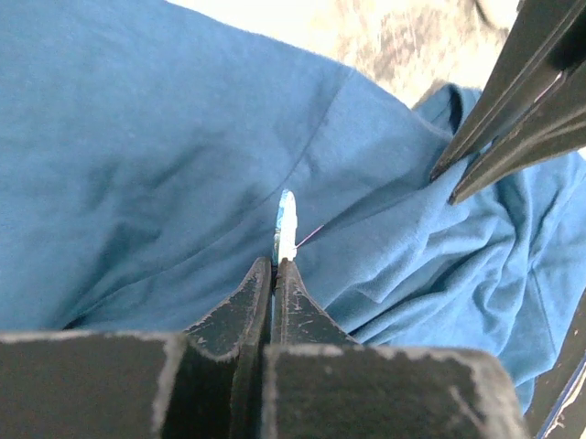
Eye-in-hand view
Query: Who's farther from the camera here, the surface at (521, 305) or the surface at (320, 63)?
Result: the surface at (521, 305)
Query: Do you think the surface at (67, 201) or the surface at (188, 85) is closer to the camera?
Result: the surface at (67, 201)
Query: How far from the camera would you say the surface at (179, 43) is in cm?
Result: 20.0 cm
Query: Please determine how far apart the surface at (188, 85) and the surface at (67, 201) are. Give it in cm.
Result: 8.1 cm
